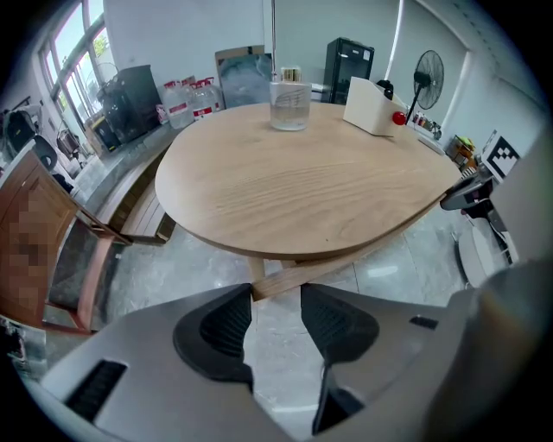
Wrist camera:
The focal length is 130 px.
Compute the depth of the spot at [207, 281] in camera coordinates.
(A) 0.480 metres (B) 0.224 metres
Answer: A
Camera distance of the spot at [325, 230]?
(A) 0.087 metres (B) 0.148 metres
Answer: A
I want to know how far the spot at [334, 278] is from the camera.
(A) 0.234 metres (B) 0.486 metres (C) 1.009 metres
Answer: B
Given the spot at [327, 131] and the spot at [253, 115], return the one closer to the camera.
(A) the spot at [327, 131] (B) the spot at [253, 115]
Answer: A
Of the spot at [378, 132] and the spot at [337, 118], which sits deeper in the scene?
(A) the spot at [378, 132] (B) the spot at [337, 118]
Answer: B
